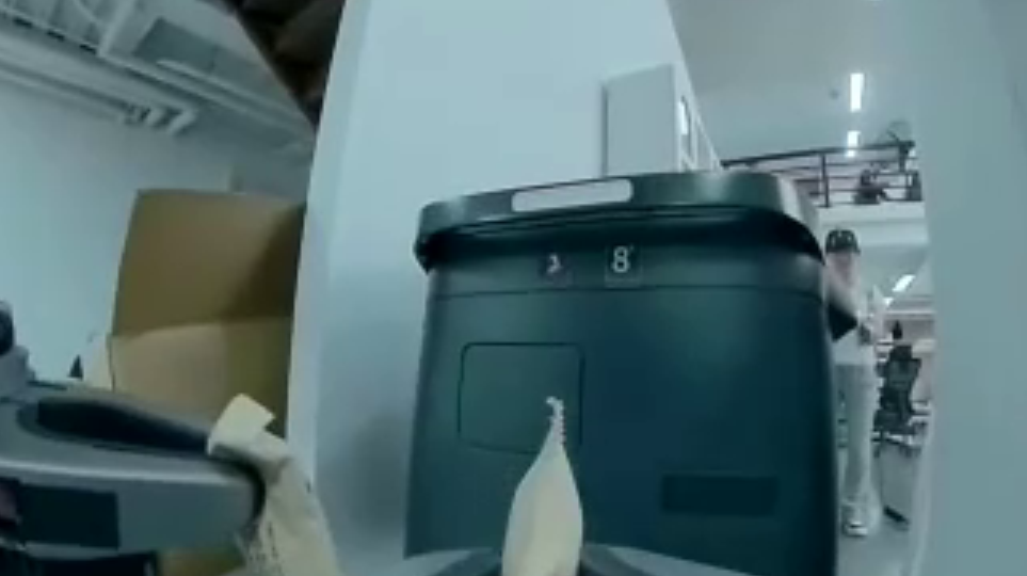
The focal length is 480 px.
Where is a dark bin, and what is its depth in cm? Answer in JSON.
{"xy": [657, 302], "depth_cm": 51.0}
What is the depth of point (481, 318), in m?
0.588
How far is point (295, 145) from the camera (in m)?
3.365
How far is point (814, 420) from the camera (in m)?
0.468
